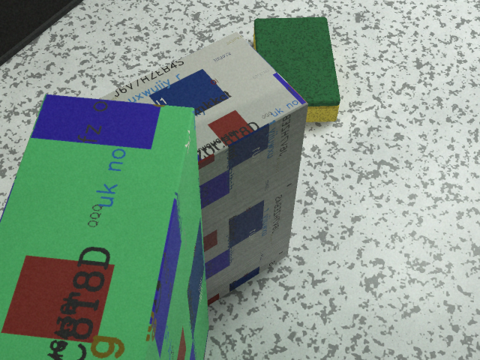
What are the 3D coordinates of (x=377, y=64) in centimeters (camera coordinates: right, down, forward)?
(11.7, -9.7, 59.6)

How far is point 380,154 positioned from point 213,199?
0.21 meters

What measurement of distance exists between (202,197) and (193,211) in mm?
49

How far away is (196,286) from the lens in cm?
35.7

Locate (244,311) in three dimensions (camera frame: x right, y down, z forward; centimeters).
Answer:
(0.3, 8.7, 46.7)

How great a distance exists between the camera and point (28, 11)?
617 millimetres

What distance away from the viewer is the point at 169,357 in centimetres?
27.9

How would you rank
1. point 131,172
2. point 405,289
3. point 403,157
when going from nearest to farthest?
point 131,172
point 405,289
point 403,157

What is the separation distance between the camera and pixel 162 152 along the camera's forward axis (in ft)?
0.87

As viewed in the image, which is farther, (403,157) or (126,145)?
(403,157)

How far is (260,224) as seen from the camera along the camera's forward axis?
427 millimetres

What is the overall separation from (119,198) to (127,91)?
11.9 cm

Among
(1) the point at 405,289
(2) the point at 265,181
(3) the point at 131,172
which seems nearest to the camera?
(3) the point at 131,172

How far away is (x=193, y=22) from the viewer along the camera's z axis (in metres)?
0.62

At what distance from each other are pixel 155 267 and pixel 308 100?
1.063 ft

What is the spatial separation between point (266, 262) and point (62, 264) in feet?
0.82

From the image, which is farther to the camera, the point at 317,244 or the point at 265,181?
the point at 317,244

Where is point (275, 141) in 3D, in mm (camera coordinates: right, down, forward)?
(18, -20, 365)

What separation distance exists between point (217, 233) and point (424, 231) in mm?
178

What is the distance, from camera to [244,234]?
422 millimetres

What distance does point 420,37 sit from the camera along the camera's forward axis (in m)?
0.61

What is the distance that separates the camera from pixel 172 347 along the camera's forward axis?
286 mm
